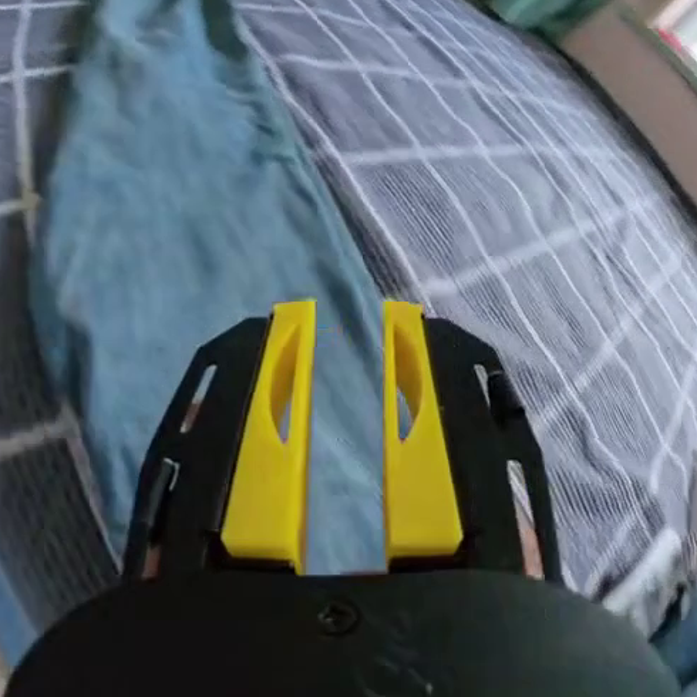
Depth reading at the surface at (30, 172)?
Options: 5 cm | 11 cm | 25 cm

25 cm

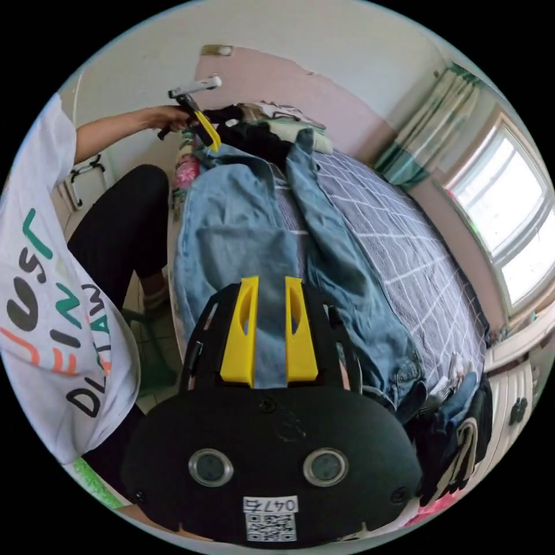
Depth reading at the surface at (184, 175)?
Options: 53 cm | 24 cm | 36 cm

36 cm

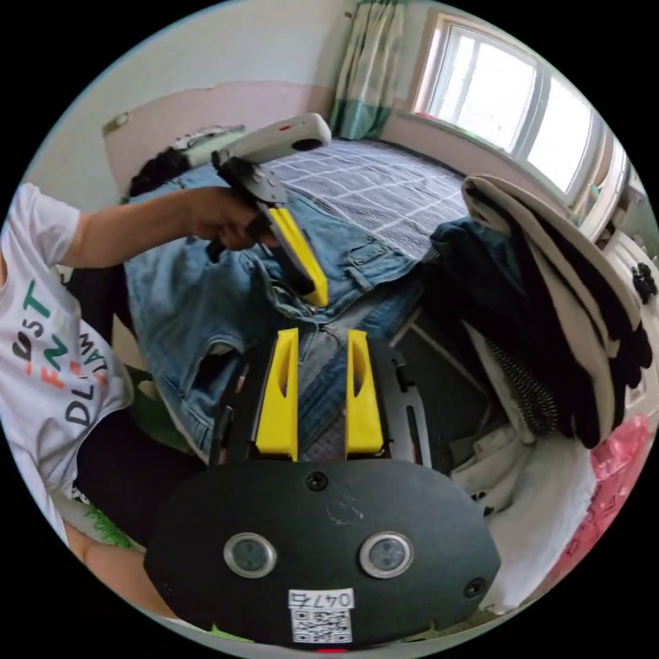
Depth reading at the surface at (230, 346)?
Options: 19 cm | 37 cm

19 cm

